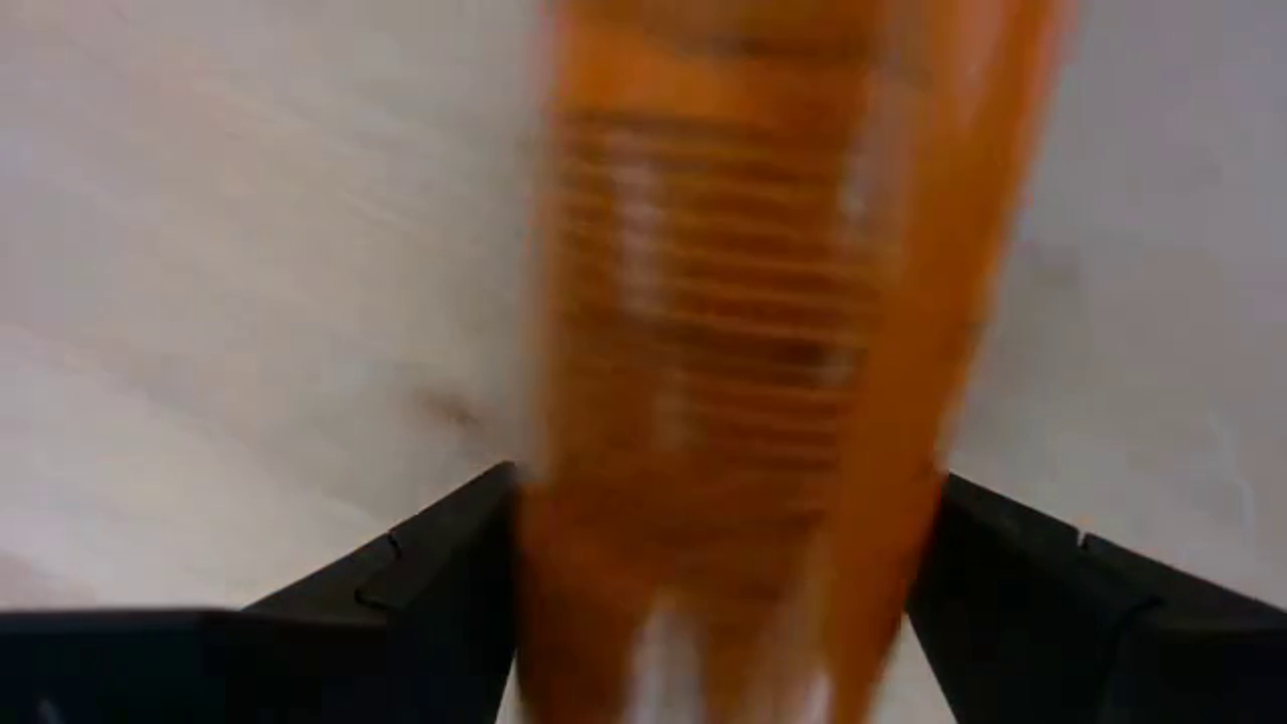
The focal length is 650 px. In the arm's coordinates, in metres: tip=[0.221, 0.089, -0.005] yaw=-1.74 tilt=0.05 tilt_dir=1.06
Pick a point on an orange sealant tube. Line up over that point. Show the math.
Orange sealant tube: at (765, 302)
Spot straight below the gripper: (710, 475)
Offset right in the image ~ 0.004 m
Offset up in the image ~ 0.034 m
Image right, in the arm's axes = (cos(yaw), sin(yaw)) = (cos(-1.74), sin(-1.74)) = (-0.168, -0.986)
Image up, in the arm's axes = (-sin(yaw), cos(yaw)) = (0.986, -0.168)
Move = offset right * image right + offset up * image up = 0.004 * (-0.168, -0.986) + 0.034 * (0.986, -0.168) = (0.033, -0.010) m
Target = tip + move = (0.221, 0.089) + (0.033, -0.010) = (0.254, 0.079) m
Distance to move = sqrt(0.033**2 + (-0.010)**2) = 0.034 m
Lined up already (within 0.02 m)? 0.034 >= 0.02, so no
